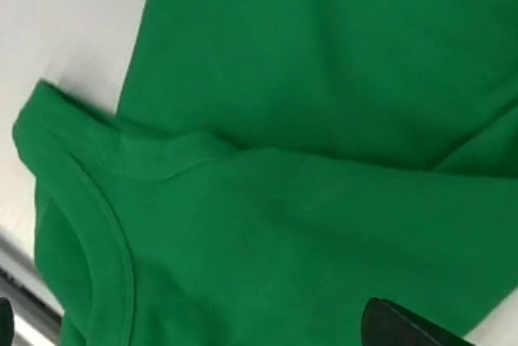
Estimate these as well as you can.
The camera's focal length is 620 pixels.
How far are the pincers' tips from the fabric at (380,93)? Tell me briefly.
The fabric at (380,93) is 0.196 metres away.
